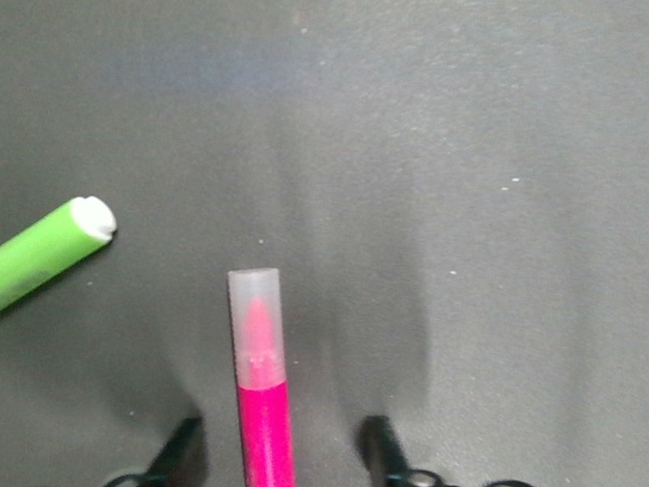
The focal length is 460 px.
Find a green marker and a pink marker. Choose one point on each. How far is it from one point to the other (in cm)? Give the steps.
Green marker: at (14, 273), depth ~ 13.4 cm
Pink marker: at (263, 436), depth ~ 14.0 cm
Gap across the image ~ 8.7 cm
Depth gap = 14.0 - 13.4 = 0.6 cm
Total distance = sqrt(gap across the image**2 + depth gap**2) = sqrt(8.7**2 + 0.6**2) = 8.7 cm
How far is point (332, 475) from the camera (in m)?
0.153
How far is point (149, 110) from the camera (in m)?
0.139
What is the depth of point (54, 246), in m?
0.133
